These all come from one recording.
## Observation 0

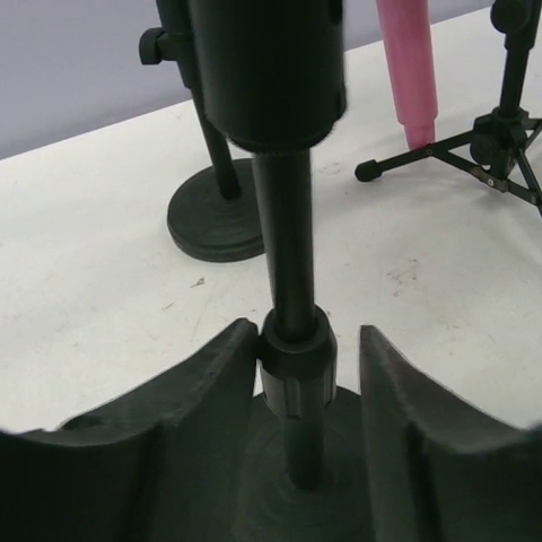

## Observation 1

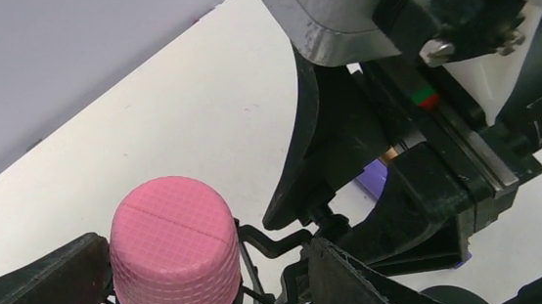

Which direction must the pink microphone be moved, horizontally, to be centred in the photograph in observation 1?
right

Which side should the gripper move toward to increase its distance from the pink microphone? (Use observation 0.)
left

